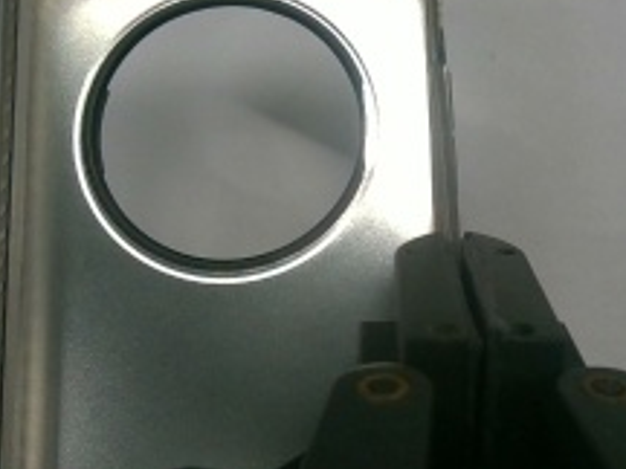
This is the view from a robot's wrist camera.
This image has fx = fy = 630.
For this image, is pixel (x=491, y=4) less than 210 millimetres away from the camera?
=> yes
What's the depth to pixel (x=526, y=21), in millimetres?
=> Around 156 millimetres.
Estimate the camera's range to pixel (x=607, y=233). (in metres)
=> Looks like 0.136 metres.
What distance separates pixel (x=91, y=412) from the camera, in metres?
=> Roughly 0.097 metres from the viewpoint.
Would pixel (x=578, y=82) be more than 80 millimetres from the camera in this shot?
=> yes
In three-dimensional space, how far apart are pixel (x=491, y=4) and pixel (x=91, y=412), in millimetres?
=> Roughly 132 millimetres.
